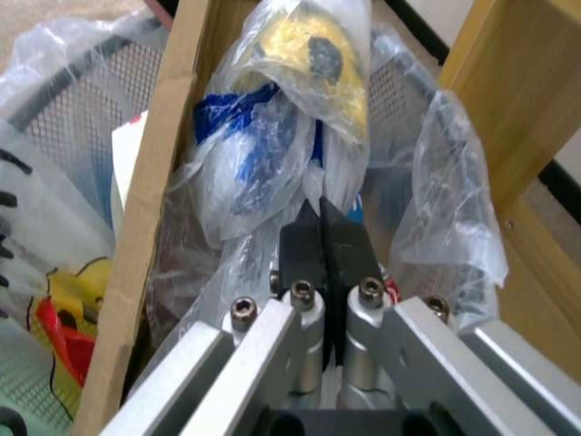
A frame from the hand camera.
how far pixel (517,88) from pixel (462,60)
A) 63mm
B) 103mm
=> B
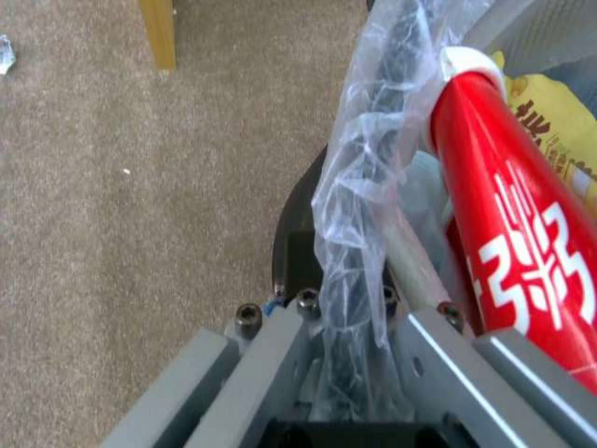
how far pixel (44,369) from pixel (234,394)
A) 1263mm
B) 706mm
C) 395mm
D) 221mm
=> C
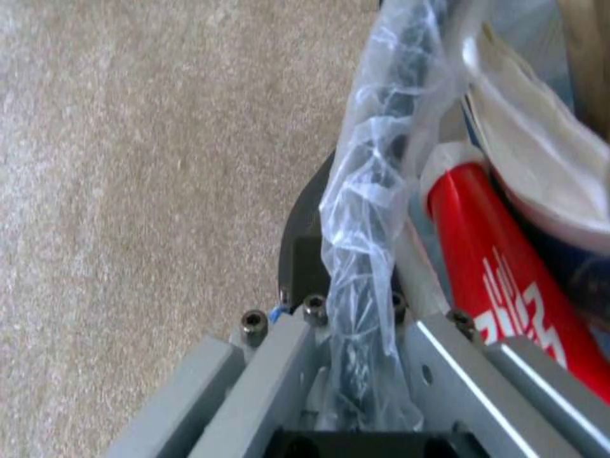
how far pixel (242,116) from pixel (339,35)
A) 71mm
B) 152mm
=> B
